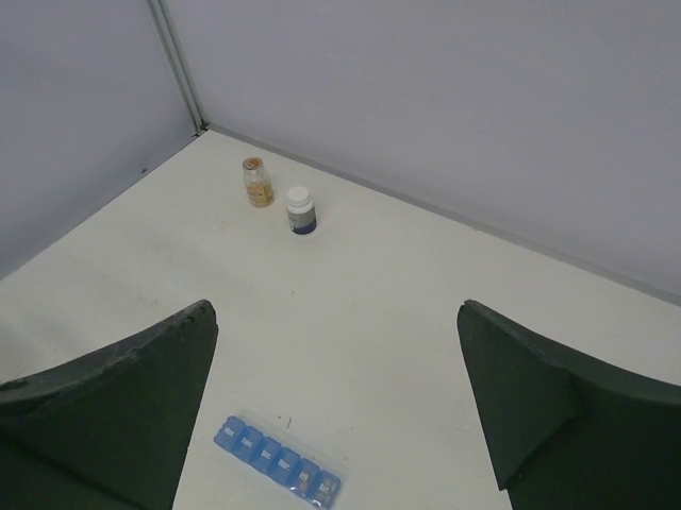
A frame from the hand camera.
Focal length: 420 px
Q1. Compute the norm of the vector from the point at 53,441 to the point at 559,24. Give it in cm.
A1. 62.8 centimetres

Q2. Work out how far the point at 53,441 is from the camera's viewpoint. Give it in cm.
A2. 6.8 centimetres

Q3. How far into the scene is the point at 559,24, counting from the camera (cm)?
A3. 50.6 centimetres

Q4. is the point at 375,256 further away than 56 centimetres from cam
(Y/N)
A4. Y

